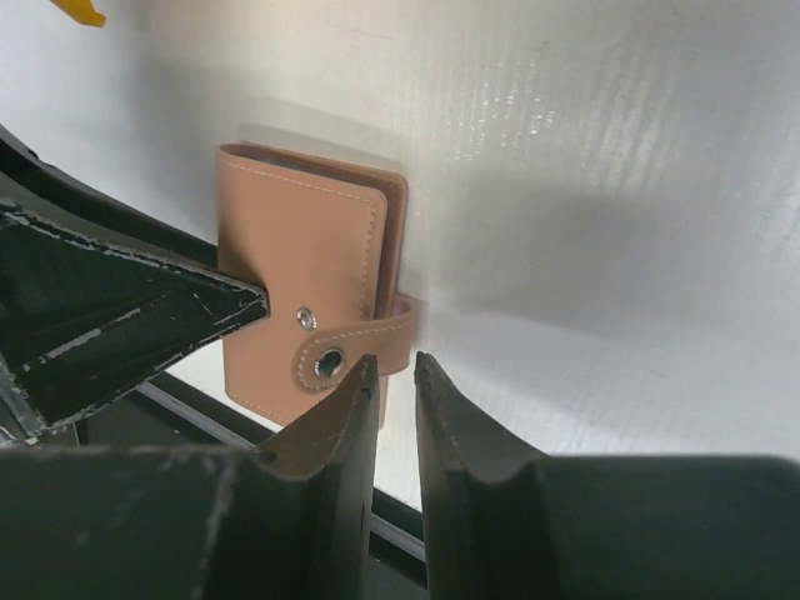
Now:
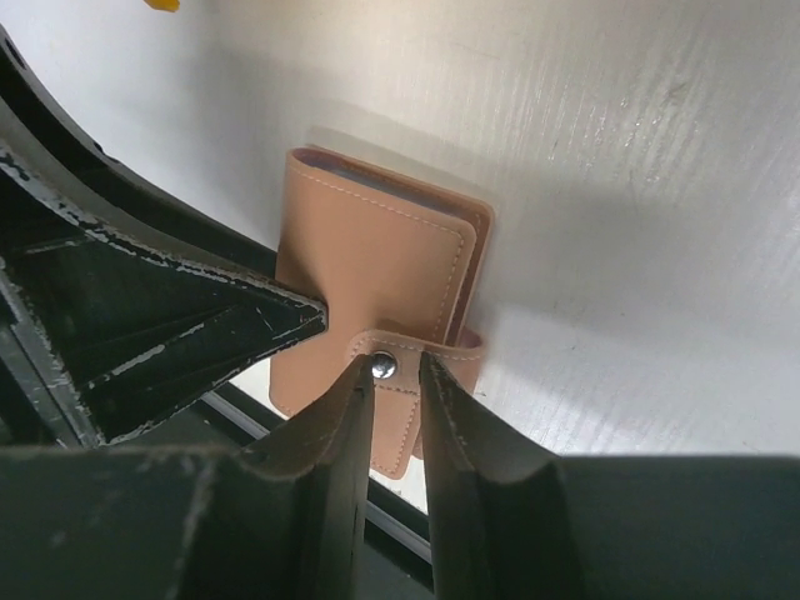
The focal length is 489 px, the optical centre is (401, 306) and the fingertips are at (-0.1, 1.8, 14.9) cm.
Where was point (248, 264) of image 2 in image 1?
[186, 254]
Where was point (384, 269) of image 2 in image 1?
[310, 244]
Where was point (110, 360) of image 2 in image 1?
[45, 343]
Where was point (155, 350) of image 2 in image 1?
[91, 334]
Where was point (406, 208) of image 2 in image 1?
[323, 183]
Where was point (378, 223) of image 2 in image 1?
[299, 201]
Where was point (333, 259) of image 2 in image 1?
[264, 241]
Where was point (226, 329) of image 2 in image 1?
[165, 314]
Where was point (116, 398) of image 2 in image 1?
[57, 384]
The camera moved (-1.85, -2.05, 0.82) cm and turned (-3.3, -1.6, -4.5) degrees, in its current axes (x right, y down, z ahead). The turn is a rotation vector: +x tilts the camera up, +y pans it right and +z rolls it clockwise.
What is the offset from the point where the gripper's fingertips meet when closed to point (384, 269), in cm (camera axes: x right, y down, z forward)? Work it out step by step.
Same point in image 1: (310, 244)
Lens distortion: small
Corrected for the turn = (310, 244) rotated by (3.3, 1.6, 4.5) degrees = (330, 209)
Disparity in y = 209 - 269 = -60 px
Pixels from centre = 209 - 306 = -97 px
Depth = (focal length · move down - pixels from centre · move ahead) / disparity = (489 · (-2.05) - (-97) · 0.82) / (-60) = (-1002.45 - (-79.54)) / (-60) = -922.91 / (-60) = 15.4 cm
Right of the camera = (x - centre x) · depth / focal length = (384 - 401) · 15.4 / 489 = -0.5 cm
Down from the camera = (y - centre y) · depth / focal length = (269 - 306) · 15.4 / 489 = -1.2 cm
Offset = (right, down, depth) - fingertips = (-0.5, -1.2, 15.4) - (-0.1, 1.8, 14.9) = (-0.4, -3.0, 0.5) cm
Between the fingers? no
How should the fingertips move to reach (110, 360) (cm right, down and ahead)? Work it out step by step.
Same point in image 1: (45, 343)
Lens distortion: small
Corrected for the turn = (45, 343) rotated by (3.3, 1.6, 4.5) degrees = (65, 287)
Disparity in y = 287 - 360 = -73 px
Pixels from centre = 287 - 306 = -19 px
Depth = (focal length · move down - pixels from centre · move ahead) / disparity = (489 · (-2.05) - (-19) · 0.82) / (-73) = (-1002.45 - (-15.58)) / (-73) = -986.87 / (-73) = 13.5 cm
Right of the camera = (x - centre x) · depth / focal length = (110 - 401) · 13.5 / 489 = -8.0 cm
Down from the camera = (y - centre y) · depth / focal length = (360 - 306) · 13.5 / 489 = 1.5 cm
Offset = (right, down, depth) - fingertips = (-8.0, 1.5, 13.5) - (-0.1, 1.8, 14.9) = (-7.9, -0.3, -1.4) cm
Between the fingers? no
